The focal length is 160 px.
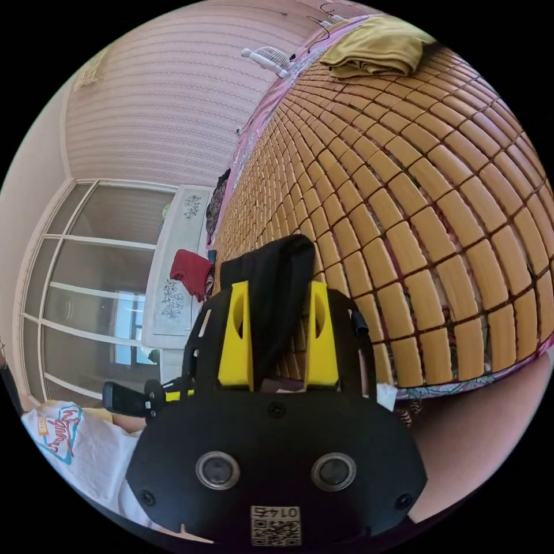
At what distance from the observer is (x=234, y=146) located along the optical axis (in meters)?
1.341

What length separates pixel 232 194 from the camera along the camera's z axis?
780mm

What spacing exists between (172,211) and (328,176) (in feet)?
6.225

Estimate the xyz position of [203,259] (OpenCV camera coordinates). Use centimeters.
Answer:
(-43.8, -13.1, 89.2)

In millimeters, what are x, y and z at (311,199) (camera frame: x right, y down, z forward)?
(45, -110, 196)

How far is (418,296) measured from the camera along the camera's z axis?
3.31 inches

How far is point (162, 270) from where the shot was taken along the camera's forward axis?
1246 mm

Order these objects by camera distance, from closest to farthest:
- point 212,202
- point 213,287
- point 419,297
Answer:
point 419,297, point 213,287, point 212,202

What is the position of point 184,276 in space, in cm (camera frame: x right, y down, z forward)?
(-56.3, -3.4, 89.0)

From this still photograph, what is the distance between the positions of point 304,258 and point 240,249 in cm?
33.0

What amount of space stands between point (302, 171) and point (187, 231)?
64.00 inches

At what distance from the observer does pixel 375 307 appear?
11.2 centimetres

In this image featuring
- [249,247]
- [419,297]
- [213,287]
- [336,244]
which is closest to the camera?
[419,297]

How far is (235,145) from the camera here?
132.0 centimetres

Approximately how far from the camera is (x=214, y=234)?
4.048 ft

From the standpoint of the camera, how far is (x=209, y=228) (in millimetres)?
1323

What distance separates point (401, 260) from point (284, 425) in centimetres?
12.2

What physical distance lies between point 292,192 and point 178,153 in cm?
199.5

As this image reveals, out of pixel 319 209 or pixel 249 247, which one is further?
pixel 249 247

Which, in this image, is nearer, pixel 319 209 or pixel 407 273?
pixel 407 273

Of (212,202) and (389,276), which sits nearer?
(389,276)

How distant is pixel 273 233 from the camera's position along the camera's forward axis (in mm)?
287

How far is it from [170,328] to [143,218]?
1463mm
